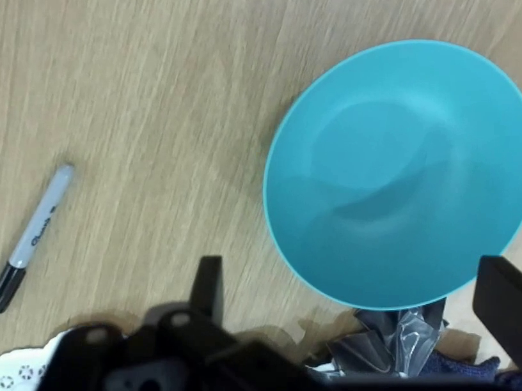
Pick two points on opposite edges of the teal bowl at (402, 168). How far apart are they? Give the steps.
True size: about 17.7 cm
Edges: (295, 272), (506, 75)
Apparent size = sqrt((506 - 295)^2 + (272 - 75)^2) = 289 px
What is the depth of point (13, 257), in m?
0.323
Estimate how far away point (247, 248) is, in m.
0.363
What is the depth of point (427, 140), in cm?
35.2
